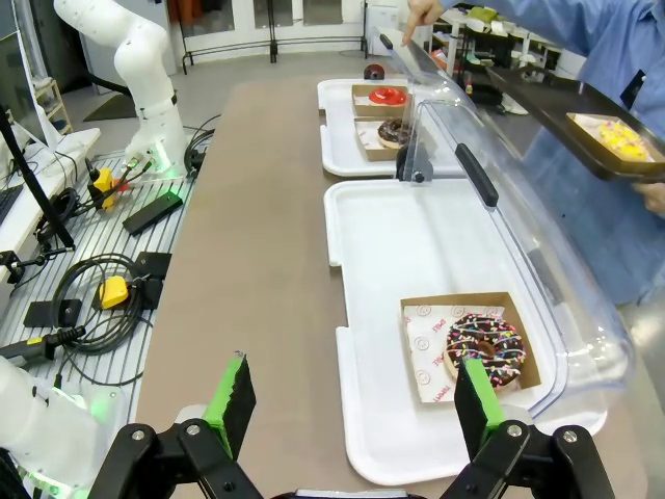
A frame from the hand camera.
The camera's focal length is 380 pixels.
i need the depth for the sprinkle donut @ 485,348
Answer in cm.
39.0 centimeters
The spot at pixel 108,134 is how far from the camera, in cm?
273.0 centimeters
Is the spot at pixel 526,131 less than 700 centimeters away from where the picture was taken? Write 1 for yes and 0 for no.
1
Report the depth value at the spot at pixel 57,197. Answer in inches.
32.9 inches
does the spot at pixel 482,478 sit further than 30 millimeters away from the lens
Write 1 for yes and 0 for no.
1
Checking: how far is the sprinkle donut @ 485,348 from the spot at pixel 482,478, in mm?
349 millimeters
